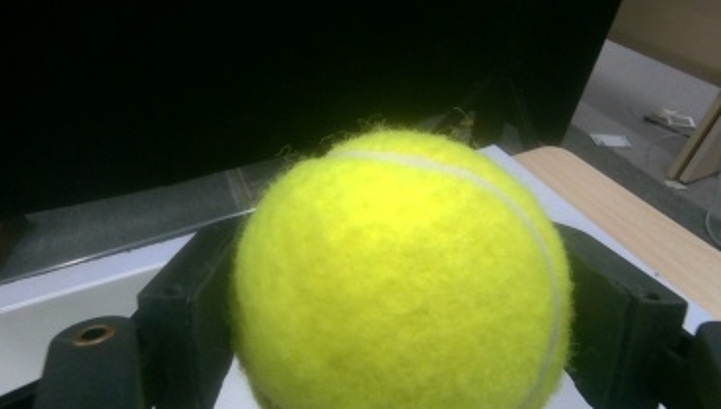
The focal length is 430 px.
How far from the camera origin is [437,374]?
0.063 meters

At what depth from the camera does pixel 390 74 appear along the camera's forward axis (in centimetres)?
126.9

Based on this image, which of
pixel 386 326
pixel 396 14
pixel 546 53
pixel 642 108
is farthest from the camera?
pixel 642 108

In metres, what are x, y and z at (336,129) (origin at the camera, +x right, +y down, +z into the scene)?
(-0.077, -0.235, 1.334)

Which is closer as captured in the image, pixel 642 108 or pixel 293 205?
pixel 293 205

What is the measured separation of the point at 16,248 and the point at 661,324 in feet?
4.914

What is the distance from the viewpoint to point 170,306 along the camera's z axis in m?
0.064

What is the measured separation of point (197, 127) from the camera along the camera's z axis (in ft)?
3.693

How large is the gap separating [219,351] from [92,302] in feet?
0.550

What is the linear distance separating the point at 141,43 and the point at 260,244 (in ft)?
3.393

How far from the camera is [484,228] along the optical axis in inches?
2.65

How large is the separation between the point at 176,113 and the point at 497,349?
114.9cm

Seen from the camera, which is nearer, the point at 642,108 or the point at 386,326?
the point at 386,326

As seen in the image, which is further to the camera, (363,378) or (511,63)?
(511,63)

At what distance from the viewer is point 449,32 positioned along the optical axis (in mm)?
1238

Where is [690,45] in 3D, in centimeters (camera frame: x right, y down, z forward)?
(106.3, -51.2, 139.8)

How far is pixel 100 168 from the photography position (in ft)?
3.572

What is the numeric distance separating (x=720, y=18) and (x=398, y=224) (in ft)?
5.697

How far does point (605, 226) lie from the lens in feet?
1.355

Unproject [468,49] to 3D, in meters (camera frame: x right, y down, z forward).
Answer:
(0.329, -0.473, 1.312)

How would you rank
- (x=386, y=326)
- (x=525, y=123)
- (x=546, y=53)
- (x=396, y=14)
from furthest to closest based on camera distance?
1. (x=525, y=123)
2. (x=546, y=53)
3. (x=396, y=14)
4. (x=386, y=326)

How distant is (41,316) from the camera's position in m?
0.194

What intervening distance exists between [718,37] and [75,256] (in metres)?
2.001
